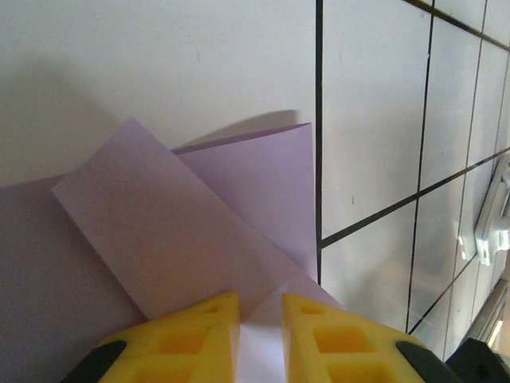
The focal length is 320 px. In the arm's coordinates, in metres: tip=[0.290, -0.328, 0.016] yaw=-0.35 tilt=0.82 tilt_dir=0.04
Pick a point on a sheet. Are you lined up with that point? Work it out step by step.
Sheet: at (184, 231)
Spot straight below the gripper: (250, 303)
Error right in the image ≈ -0.021 m
Error up in the image ≈ 0.028 m
Image right, in the arm's axes = (cos(yaw), sin(yaw)) = (cos(-0.35), sin(-0.35)) = (0.939, -0.343)
Image up, in the arm's axes = (-sin(yaw), cos(yaw)) = (0.343, 0.939)
Move = error right × image right + error up × image up = -0.021 × (0.939, -0.343) + 0.028 × (0.343, 0.939) = (-0.010, 0.033) m
Goal = tip + move = (0.290, -0.328) + (-0.010, 0.033) = (0.280, -0.295) m
Length of the move = √((-0.010)² + 0.033²) = 0.034 m
Lined up (within 0.02 m)? 0.034 ≥ 0.02, so no
